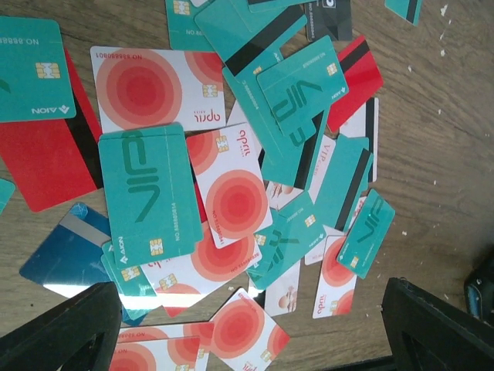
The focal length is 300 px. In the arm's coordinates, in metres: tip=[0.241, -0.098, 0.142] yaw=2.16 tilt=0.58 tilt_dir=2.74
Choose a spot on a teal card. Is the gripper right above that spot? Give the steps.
Teal card: pixel (35, 81)
Going straight down, the gripper lands at: (161, 217)
Offset right in the image ≈ -0.065 m
Offset up in the image ≈ 0.086 m
Image right, in the arm's axes = (cos(yaw), sin(yaw)) = (cos(2.16), sin(2.16)) = (-0.556, 0.831)
Image up, in the arm's axes = (-sin(yaw), cos(yaw)) = (-0.831, -0.556)
Move = offset right × image right + offset up × image up = -0.065 × (-0.556, 0.831) + 0.086 × (-0.831, -0.556) = (-0.035, -0.102) m
Goal = tip + move = (0.241, -0.098) + (-0.035, -0.102) = (0.206, -0.200) m
Length of the move = √((-0.035)² + (-0.102)²) = 0.108 m
Lined up (within 0.02 m)? 0.108 ≥ 0.02, so no
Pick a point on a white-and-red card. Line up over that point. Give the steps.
White-and-red card: pixel (224, 156)
Going straight down, the gripper lands at: (161, 217)
Offset right in the image ≈ 0.049 m
Offset up in the image ≈ 0.041 m
Image right, in the arm's axes = (cos(yaw), sin(yaw)) = (cos(2.16), sin(2.16)) = (-0.556, 0.831)
Image up, in the arm's axes = (-sin(yaw), cos(yaw)) = (-0.831, -0.556)
Move = offset right × image right + offset up × image up = 0.049 × (-0.556, 0.831) + 0.041 × (-0.831, -0.556) = (-0.061, 0.018) m
Goal = tip + move = (0.241, -0.098) + (-0.061, 0.018) = (0.180, -0.080) m
Length of the move = √((-0.061)² + 0.018²) = 0.064 m
Lined up already (within 0.02 m)? 0.064 ≥ 0.02, so no
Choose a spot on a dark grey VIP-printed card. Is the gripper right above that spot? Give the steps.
Dark grey VIP-printed card: pixel (328, 15)
Going straight down, the gripper lands at: (161, 217)
Offset right in the image ≈ 0.151 m
Offset up in the image ≈ 0.160 m
Image right, in the arm's axes = (cos(yaw), sin(yaw)) = (cos(2.16), sin(2.16)) = (-0.556, 0.831)
Image up, in the arm's axes = (-sin(yaw), cos(yaw)) = (-0.831, -0.556)
Move = offset right × image right + offset up × image up = 0.151 × (-0.556, 0.831) + 0.160 × (-0.831, -0.556) = (-0.217, 0.037) m
Goal = tip + move = (0.241, -0.098) + (-0.217, 0.037) = (0.024, -0.061) m
Length of the move = √((-0.217)² + 0.037²) = 0.220 m
Lined up (within 0.02 m)? 0.220 ≥ 0.02, so no
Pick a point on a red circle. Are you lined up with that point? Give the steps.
Red circle: pixel (239, 321)
Going straight down, the gripper lands at: (161, 217)
Offset right in the image ≈ 0.063 m
Offset up in the image ≈ -0.100 m
Image right, in the arm's axes = (cos(yaw), sin(yaw)) = (cos(2.16), sin(2.16)) = (-0.556, 0.831)
Image up, in the arm's axes = (-sin(yaw), cos(yaw)) = (-0.831, -0.556)
Move = offset right × image right + offset up × image up = 0.063 × (-0.556, 0.831) + (-0.100) × (-0.831, -0.556) = (0.048, 0.108) m
Goal = tip + move = (0.241, -0.098) + (0.048, 0.108) = (0.289, 0.010) m
Length of the move = √(0.048² + 0.108²) = 0.118 m
Lined up (within 0.02 m)? 0.118 ≥ 0.02, so no
